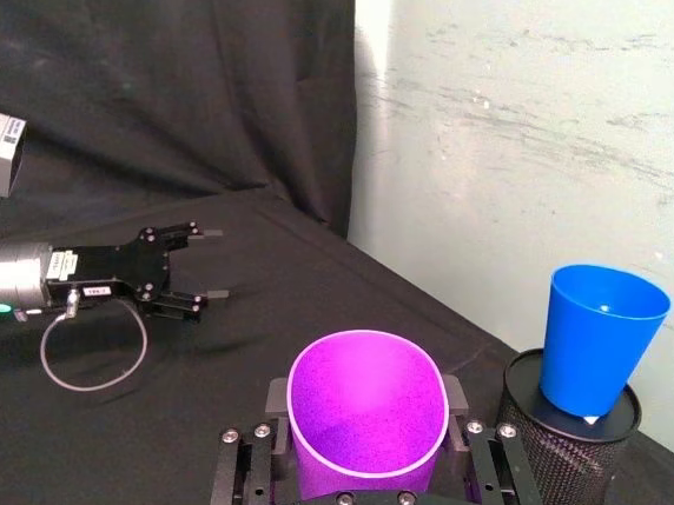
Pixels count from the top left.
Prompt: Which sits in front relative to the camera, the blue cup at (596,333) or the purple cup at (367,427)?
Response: The purple cup.

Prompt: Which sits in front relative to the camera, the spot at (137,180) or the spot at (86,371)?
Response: The spot at (86,371).

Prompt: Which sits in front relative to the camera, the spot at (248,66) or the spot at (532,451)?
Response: The spot at (532,451).

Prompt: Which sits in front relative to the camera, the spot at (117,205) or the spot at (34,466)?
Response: The spot at (34,466).

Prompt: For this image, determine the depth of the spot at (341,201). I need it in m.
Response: Approx. 0.986 m.

